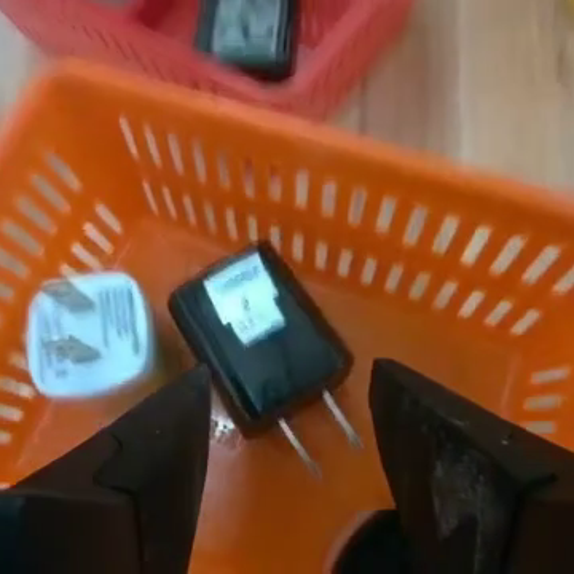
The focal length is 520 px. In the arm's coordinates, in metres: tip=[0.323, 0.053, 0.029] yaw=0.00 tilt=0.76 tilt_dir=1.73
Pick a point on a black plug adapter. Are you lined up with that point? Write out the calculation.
Black plug adapter: pixel (259, 338)
Going straight down, the gripper lands at: (300, 394)
Gap right in the image ≈ -0.010 m
Gap up in the image ≈ 0.014 m
Image right, in the arm's axes = (cos(yaw), sin(yaw)) = (cos(0.00), sin(0.00)) = (1.000, 0.000)
Image up, in the arm's axes = (-sin(yaw), cos(yaw)) = (0.000, 1.000)
Move = gap right × image right + gap up × image up = -0.010 × (1.000, 0.000) + 0.014 × (0.000, 1.000) = (-0.010, 0.014) m
New position = tip + move = (0.323, 0.053) + (-0.010, 0.014) = (0.313, 0.067) m
Distance to move = √((-0.010)² + 0.014²) = 0.017 m
Lined up (within 0.02 m)? 0.017 < 0.02, so yes
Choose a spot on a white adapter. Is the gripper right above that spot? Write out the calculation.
White adapter: pixel (88, 335)
Going straight down, the gripper lands at: (300, 394)
Gap right in the image ≈ -0.052 m
Gap up in the image ≈ 0.015 m
Image right, in the arm's axes = (cos(yaw), sin(yaw)) = (cos(0.00), sin(0.00)) = (1.000, 0.000)
Image up, in the arm's axes = (-sin(yaw), cos(yaw)) = (0.000, 1.000)
Move = gap right × image right + gap up × image up = -0.052 × (1.000, 0.000) + 0.015 × (0.000, 1.000) = (-0.052, 0.015) m
New position = tip + move = (0.323, 0.053) + (-0.052, 0.015) = (0.271, 0.068) m
Distance to move = √((-0.052)² + 0.015²) = 0.054 m
Lined up (within 0.02 m)? 0.054 ≥ 0.02, so no
